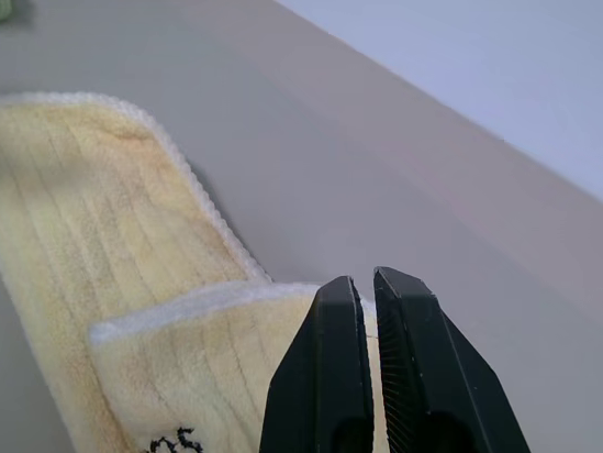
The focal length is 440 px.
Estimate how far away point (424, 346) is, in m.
0.068
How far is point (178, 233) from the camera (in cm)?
23.7
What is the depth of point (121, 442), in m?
0.162
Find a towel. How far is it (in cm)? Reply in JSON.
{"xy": [160, 330], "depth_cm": 17.7}
